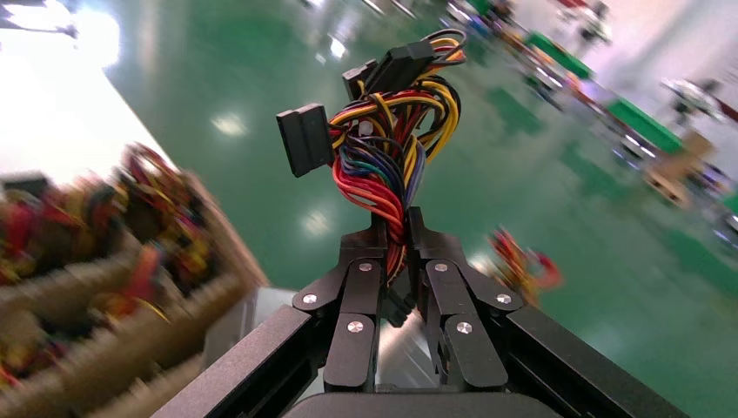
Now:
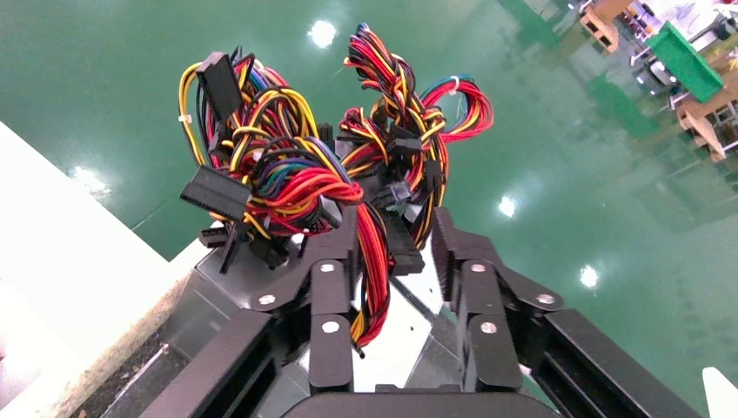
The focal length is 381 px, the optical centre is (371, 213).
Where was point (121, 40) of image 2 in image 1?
[265, 194]
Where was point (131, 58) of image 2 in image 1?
[270, 207]
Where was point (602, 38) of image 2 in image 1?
[668, 194]
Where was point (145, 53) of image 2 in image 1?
[280, 203]
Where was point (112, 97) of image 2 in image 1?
[255, 234]
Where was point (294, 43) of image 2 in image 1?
hidden
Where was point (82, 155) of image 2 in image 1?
hidden
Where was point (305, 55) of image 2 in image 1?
hidden
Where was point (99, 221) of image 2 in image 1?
hidden
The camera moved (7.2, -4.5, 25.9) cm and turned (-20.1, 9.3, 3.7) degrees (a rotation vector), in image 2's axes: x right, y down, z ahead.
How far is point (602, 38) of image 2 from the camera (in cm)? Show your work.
Same point in image 1: (668, 194)
Lens distortion: small
Without the rotation = (668, 194) rotated by (20.1, -9.3, -3.7) degrees = (593, 44)
Disparity in x = 593 − 602 = -9 px, too small to triangulate
Depth ≈ 414.8 cm
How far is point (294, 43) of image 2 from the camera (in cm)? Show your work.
Same point in image 1: hidden, so can't triangulate
Depth ≈ 182.4 cm
